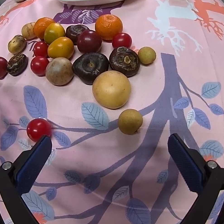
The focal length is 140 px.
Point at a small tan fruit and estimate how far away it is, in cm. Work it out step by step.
Position in the image: (130, 121)
Edges: (121, 131), (137, 110)
Span in the image = sqrt((137 - 121)^2 + (131 - 110)^2) = 26 px
Real span: about 2.9 cm
Distance = focal length * real span / span in the image = 140 * 2.9 / 26 = 15.6 cm
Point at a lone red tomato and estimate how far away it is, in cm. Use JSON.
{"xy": [38, 129], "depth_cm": 14.4}
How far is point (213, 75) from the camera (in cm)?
18.3
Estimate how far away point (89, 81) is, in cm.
18.2
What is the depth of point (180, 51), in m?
0.21
